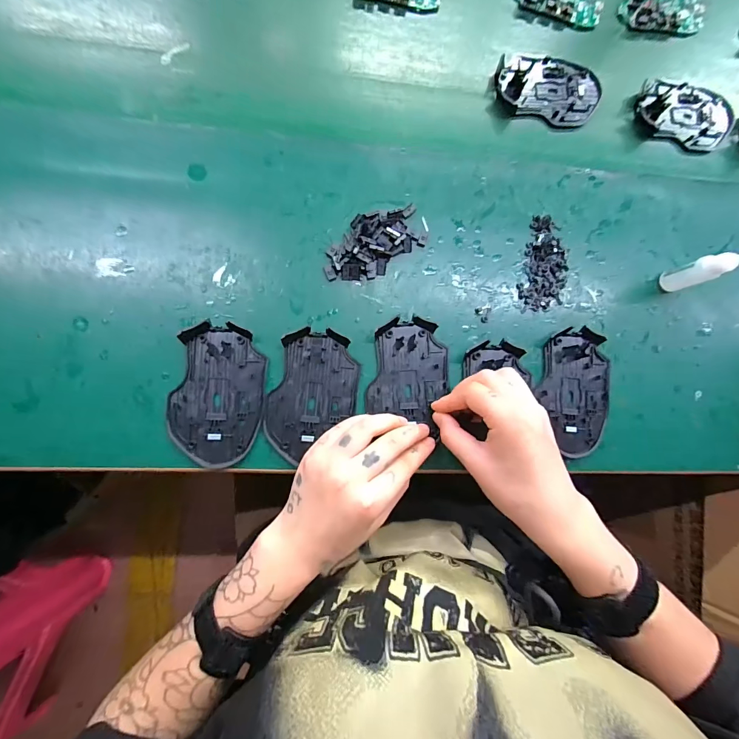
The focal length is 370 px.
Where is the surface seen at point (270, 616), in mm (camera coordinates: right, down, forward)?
(-76, 190, 285)

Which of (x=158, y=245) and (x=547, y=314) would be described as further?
(x=547, y=314)

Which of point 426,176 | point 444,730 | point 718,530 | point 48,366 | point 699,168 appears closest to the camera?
point 444,730

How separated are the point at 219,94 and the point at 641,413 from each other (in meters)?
0.500

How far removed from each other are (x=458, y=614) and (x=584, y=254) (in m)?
0.339

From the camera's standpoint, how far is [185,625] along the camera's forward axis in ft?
0.977

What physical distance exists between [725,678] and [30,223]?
0.621 metres

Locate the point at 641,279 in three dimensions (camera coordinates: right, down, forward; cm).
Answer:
(27.3, -9.0, 37.3)

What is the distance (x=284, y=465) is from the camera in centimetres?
31.5

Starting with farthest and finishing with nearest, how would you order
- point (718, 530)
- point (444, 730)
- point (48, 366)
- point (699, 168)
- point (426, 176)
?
1. point (718, 530)
2. point (699, 168)
3. point (426, 176)
4. point (48, 366)
5. point (444, 730)

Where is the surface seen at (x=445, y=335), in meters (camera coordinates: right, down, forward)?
(0.070, -0.031, 0.340)

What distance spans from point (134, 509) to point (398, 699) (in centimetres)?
102.1

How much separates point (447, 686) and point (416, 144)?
411 millimetres

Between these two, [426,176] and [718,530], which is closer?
[426,176]

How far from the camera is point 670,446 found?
1.204 feet

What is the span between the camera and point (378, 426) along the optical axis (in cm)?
29.0

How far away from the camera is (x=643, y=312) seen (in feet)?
1.217

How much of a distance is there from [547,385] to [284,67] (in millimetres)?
393

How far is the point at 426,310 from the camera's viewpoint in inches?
13.43

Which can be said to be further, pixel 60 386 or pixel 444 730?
pixel 60 386

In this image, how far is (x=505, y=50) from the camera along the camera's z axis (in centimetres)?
38.8

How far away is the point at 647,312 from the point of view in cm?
37.2

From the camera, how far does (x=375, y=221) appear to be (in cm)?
33.5
